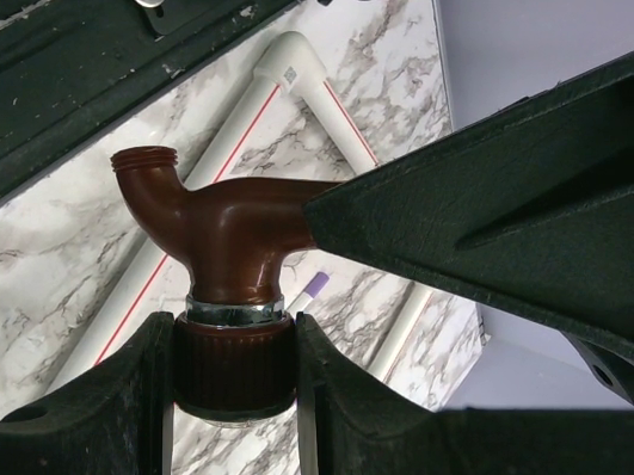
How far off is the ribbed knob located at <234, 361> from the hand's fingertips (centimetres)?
About 2.7 cm
